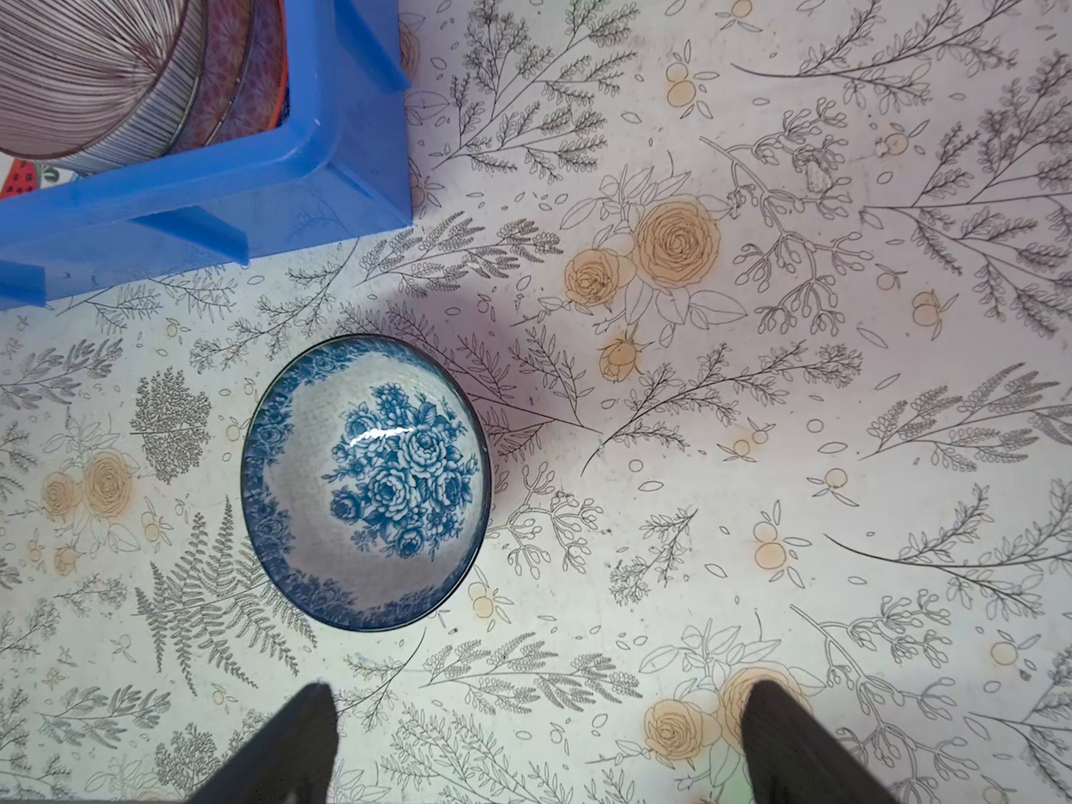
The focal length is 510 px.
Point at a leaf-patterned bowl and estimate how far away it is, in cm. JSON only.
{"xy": [364, 459], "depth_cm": 26.2}
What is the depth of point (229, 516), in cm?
29.7
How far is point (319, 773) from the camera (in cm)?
8.8
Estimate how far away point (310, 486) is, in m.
0.251
